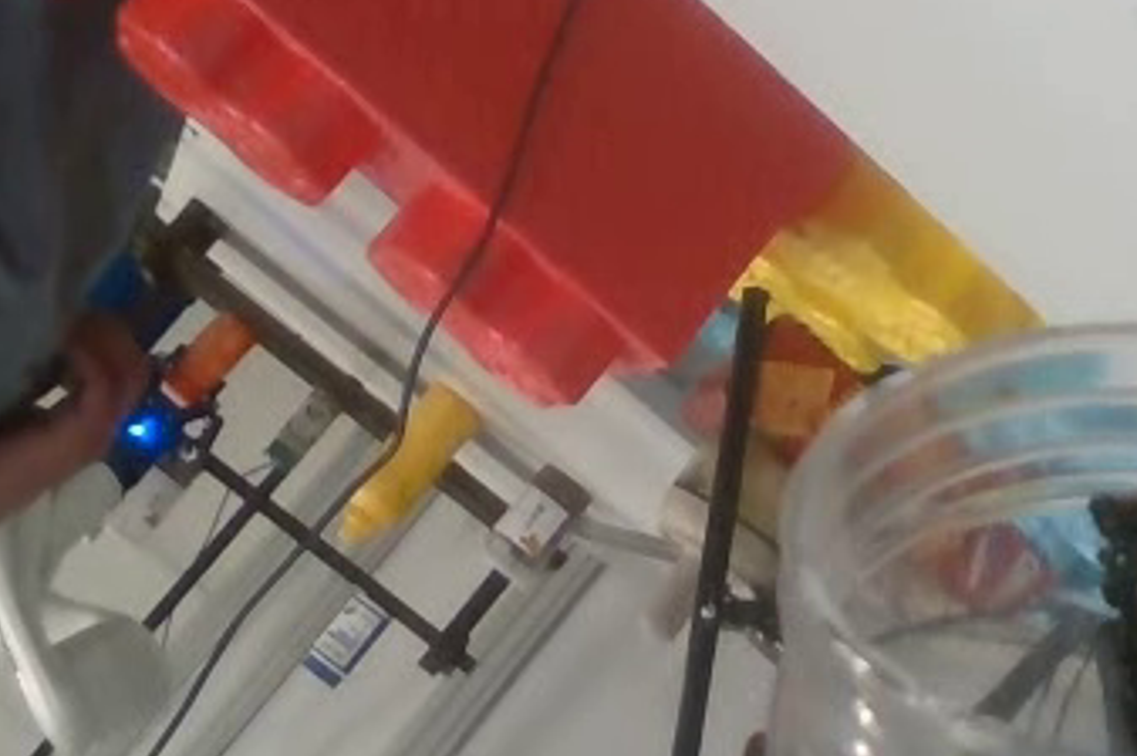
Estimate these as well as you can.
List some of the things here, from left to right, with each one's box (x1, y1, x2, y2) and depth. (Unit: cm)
1. yellow cylinder: [341, 385, 479, 543]; 197.2 cm
2. yellow plastic block: [739, 155, 1043, 371]; 97.7 cm

